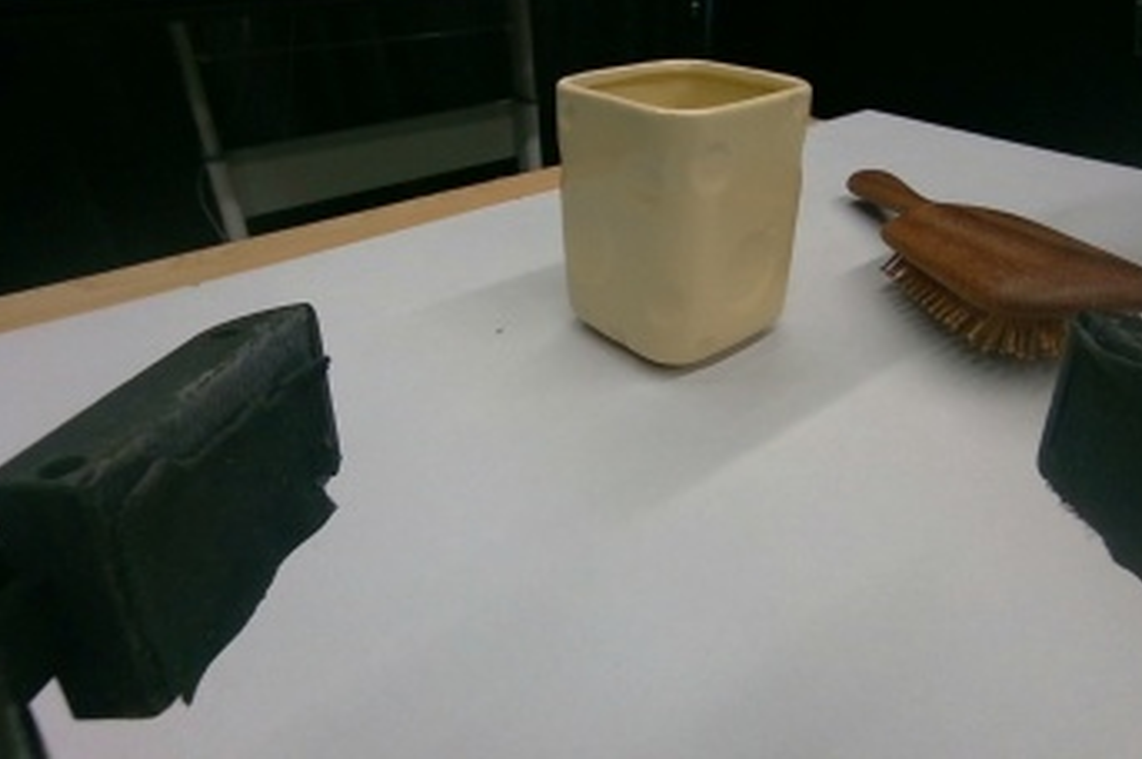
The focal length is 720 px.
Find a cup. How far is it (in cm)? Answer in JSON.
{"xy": [680, 131], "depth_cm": 24.9}
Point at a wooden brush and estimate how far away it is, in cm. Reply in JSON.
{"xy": [1000, 274], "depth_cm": 28.7}
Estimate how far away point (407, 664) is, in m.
0.187
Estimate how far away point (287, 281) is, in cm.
38.6
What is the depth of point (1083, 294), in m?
0.276
